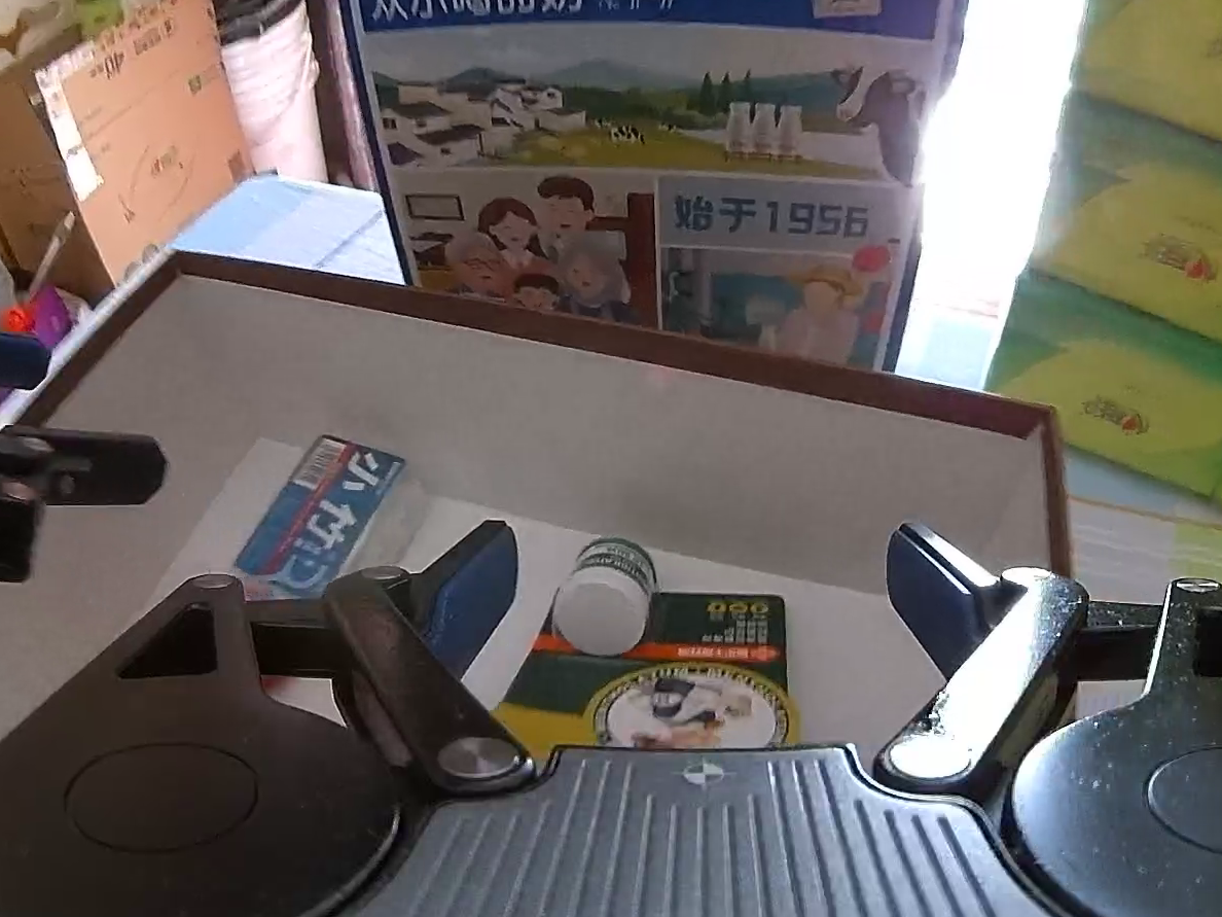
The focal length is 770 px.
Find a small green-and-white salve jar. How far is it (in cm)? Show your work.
Location: (608, 588)
Edge pixels: (567, 577), (648, 618)
Apparent size = sqrt((648 - 567)^2 + (618 - 577)^2) = 91 px
Physical size: about 3.1 cm
Distance = focal length * physical size / apparent size = 770 * 3.1 / 91 = 26.2 cm
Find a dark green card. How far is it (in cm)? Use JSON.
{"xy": [695, 680], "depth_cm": 23.5}
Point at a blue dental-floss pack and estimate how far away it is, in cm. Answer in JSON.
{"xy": [325, 516], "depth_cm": 27.9}
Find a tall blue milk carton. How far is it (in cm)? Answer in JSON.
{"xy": [654, 53], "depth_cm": 25.0}
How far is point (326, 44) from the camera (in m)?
1.300
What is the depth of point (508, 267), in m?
0.320
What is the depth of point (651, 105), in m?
0.265
